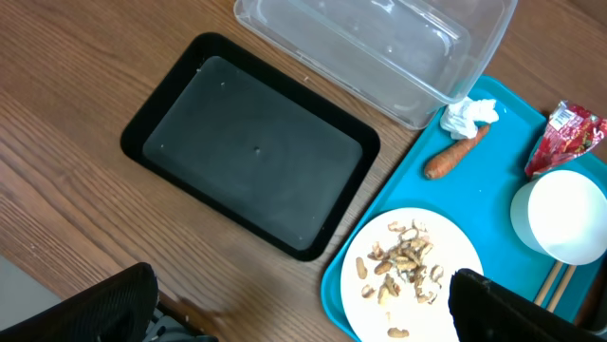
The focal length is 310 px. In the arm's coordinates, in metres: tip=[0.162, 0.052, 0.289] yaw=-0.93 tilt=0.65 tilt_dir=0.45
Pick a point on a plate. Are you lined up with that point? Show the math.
Plate: at (424, 318)
Where the gripper would land if lowered straight down: (268, 241)
Gap right in the picture ≈ 0.197 m
Gap up in the picture ≈ -0.093 m
Picture right, in the arm's axes = (cos(yaw), sin(yaw)) = (cos(-0.93), sin(-0.93)) = (0.598, -0.802)
Picture up, in the arm's axes = (-sin(yaw), cos(yaw)) = (0.802, 0.598)
Move = gap right × picture right + gap up × picture up = 0.197 × (0.598, -0.802) + (-0.093) × (0.802, 0.598) = (0.043, -0.214) m
New position = tip + move = (0.162, 0.052) + (0.043, -0.214) = (0.205, -0.162) m
Distance to move = √(0.043² + (-0.214)²) = 0.218 m
Lined up (within 0.02 m)? 0.218 ≥ 0.02, so no
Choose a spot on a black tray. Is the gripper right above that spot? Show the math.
Black tray: at (232, 131)
Where the gripper would land if lowered straight down: (268, 241)
Gap right in the picture ≈ -0.050 m
Gap up in the picture ≈ 0.138 m
Picture right, in the arm's axes = (cos(yaw), sin(yaw)) = (cos(-0.93), sin(-0.93)) = (0.598, -0.802)
Picture up, in the arm's axes = (-sin(yaw), cos(yaw)) = (0.802, 0.598)
Move = gap right × picture right + gap up × picture up = -0.050 × (0.598, -0.802) + 0.138 × (0.802, 0.598) = (0.081, 0.123) m
New position = tip + move = (0.162, 0.052) + (0.081, 0.123) = (0.243, 0.175) m
Distance to move = √(0.081² + 0.123²) = 0.147 m
Lined up (within 0.02 m)? 0.147 ≥ 0.02, so no
